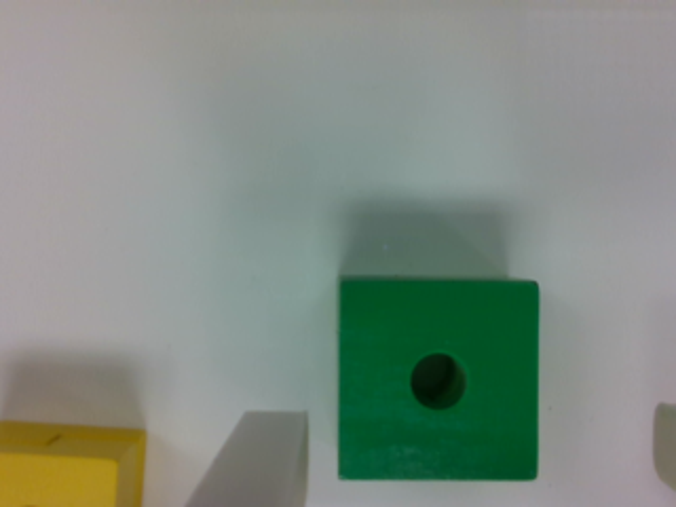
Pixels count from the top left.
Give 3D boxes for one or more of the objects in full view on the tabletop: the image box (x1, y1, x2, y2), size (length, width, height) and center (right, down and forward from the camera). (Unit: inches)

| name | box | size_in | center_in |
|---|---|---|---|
| green wooden cube | [338, 279, 539, 480] | [2.3, 2.3, 1.1] | [1.2, 1.5, 8.1] |

